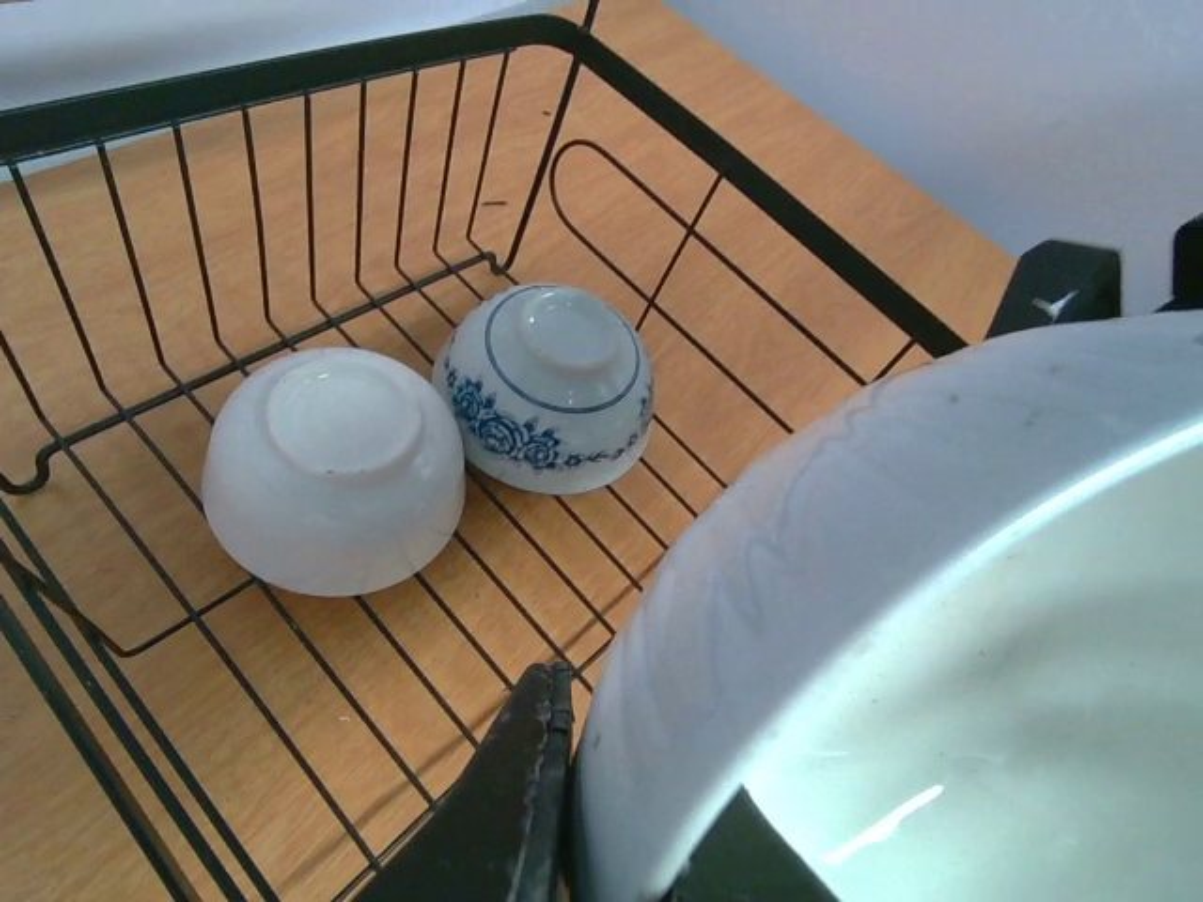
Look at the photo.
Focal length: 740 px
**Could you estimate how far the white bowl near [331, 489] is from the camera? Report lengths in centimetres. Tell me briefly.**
Maybe 27.5cm.

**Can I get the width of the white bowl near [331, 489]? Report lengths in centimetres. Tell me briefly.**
Around 10.0cm across.

